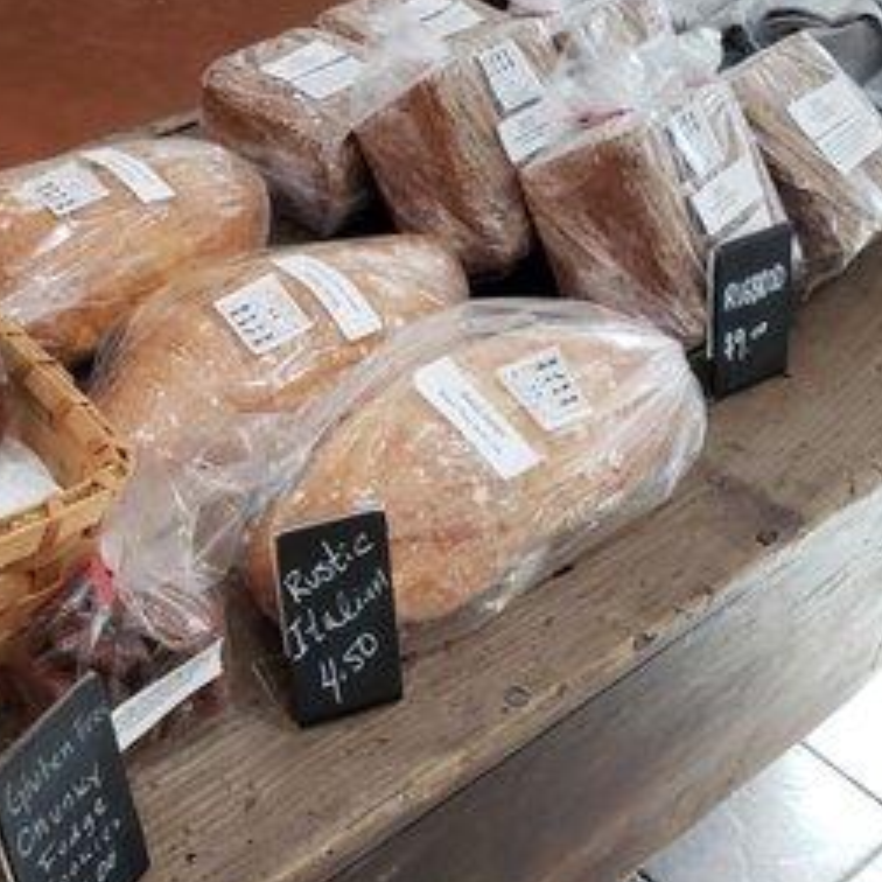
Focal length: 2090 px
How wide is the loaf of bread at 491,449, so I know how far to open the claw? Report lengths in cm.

About 12.4 centimetres.

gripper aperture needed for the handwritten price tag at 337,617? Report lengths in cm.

About 4.6 centimetres.

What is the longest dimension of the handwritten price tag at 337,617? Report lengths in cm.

About 8.0 centimetres.

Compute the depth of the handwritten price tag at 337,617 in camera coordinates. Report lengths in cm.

About 85.1 centimetres.

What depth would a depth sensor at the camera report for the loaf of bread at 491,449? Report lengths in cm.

About 90.7 centimetres.

